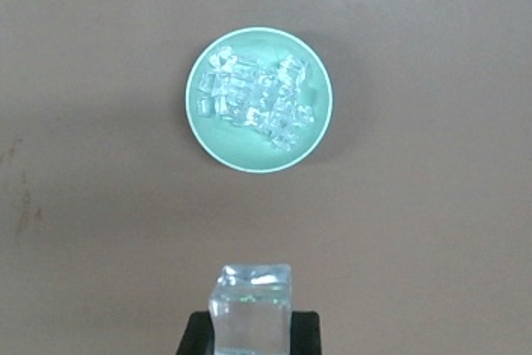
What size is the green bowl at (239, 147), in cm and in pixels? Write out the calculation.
Physical size: about 13.7 cm
Edge pixels: (259, 27), (259, 172)
Apparent size = 172 - 27 = 145 px
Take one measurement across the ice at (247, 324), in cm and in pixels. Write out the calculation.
Physical size: about 2.0 cm
Edge pixels: (213, 324), (289, 324)
Apparent size = 289 - 213 = 76 px
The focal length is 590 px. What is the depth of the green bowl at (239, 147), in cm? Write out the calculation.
Depth = focal length * physical size / apparent size = 590 * 13.7 / 145 = 55.7 cm
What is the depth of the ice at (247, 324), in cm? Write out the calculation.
Depth = focal length * physical size / apparent size = 590 * 2.0 / 76 = 15.5 cm
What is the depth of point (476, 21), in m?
0.58
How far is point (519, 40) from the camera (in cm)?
58.0
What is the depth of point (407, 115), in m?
0.59
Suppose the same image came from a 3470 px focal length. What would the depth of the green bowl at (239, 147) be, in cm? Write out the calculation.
Depth = focal length * physical size / apparent size = 3470 * 13.7 / 145 = 327.9 cm
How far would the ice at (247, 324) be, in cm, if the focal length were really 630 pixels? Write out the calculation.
Depth = focal length * physical size / apparent size = 630 * 2.0 / 76 = 16.6 cm
